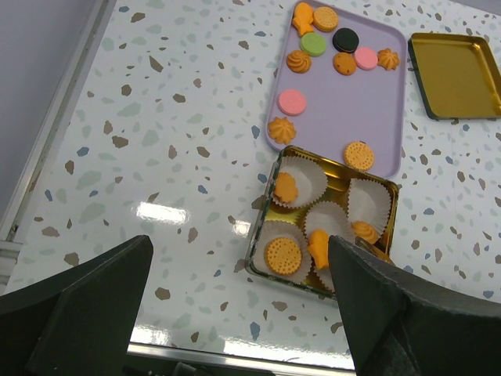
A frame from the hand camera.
Lateral offset direction of the lilac tray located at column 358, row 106 relative to the TCP: left or right?
Answer:
Right.
how far forward along the gripper's axis is the lilac tray relative to the finger tips
Roughly is fine.
Answer:
0.36 m.
